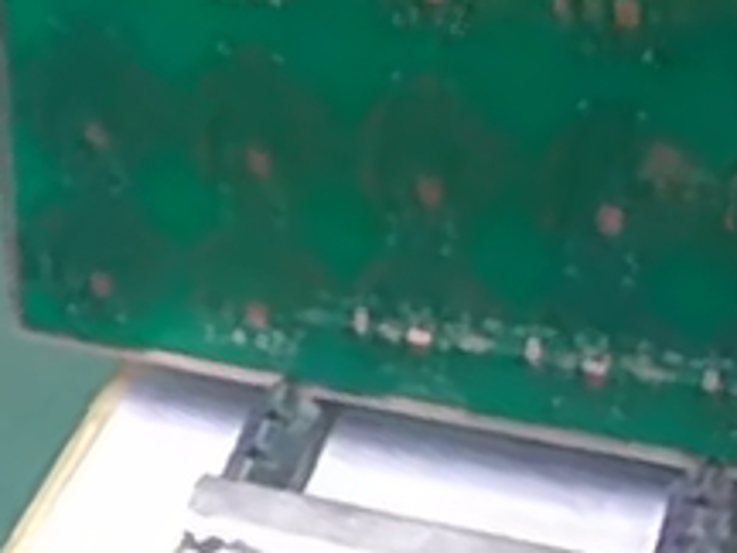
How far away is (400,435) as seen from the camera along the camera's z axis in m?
0.813

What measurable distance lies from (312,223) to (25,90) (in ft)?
0.405

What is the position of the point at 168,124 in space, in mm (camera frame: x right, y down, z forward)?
(-76, -58, 761)

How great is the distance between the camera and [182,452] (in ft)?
2.749

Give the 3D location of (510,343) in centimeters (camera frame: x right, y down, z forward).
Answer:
(5.4, 2.5, 77.7)

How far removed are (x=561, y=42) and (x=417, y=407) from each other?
7.04 inches

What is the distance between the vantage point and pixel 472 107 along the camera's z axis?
0.718m

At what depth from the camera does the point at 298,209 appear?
76.7 centimetres

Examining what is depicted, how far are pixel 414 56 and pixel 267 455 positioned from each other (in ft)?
0.571

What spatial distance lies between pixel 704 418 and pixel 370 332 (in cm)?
13.3

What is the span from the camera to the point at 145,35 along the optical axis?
2.425ft

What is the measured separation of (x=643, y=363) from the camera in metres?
0.766

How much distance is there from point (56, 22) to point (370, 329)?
0.170m

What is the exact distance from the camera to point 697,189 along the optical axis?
712 millimetres

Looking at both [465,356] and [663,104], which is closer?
[663,104]

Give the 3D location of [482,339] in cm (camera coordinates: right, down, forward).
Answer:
(4.4, 2.4, 77.9)

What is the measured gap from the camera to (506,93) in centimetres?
70.9

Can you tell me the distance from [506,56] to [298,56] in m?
0.077

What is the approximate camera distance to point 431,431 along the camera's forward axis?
0.808m
